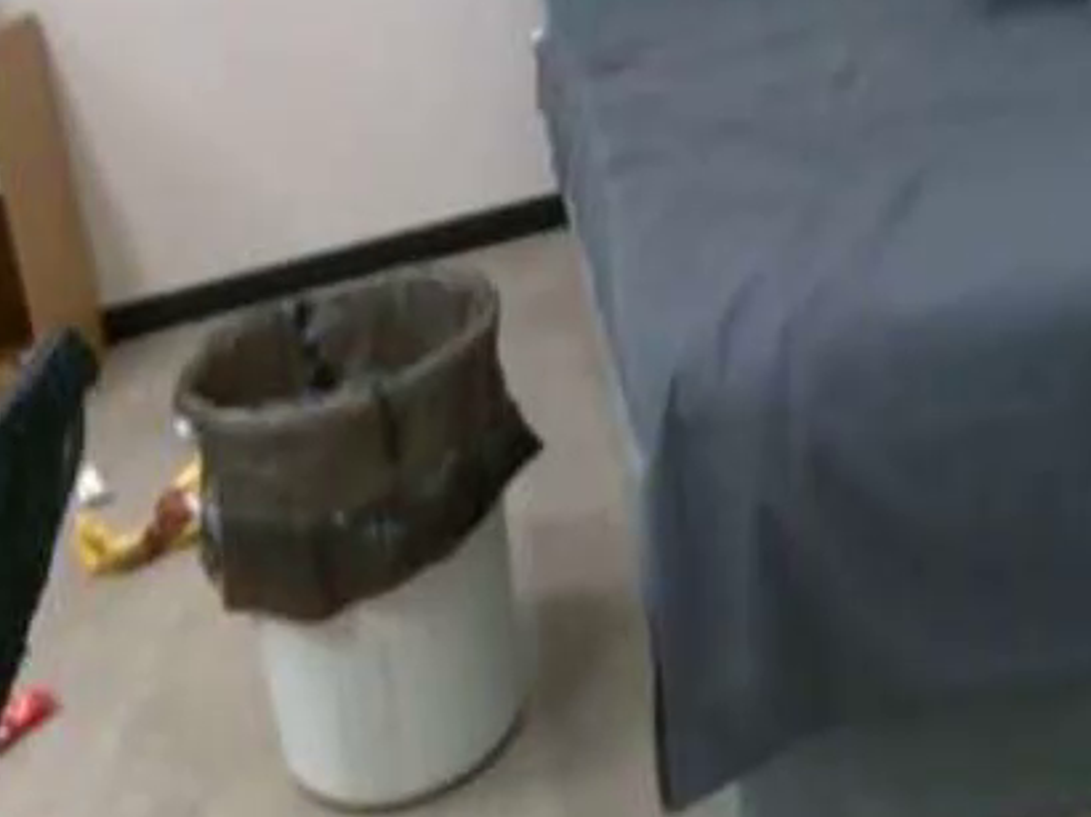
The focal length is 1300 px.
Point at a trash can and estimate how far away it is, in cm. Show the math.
Pixel: (352, 419)
Edges: (219, 589), (501, 509)
Size in the image = √((501 - 219)² + (589 - 509)²) = 293 px
Real size ≈ 21.5 cm
Depth = focal length · real size / size in the image = 1300 · 21.5 / 293 = 95.4 cm
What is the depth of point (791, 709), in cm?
73.8
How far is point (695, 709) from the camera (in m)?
0.714
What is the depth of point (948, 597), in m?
0.733
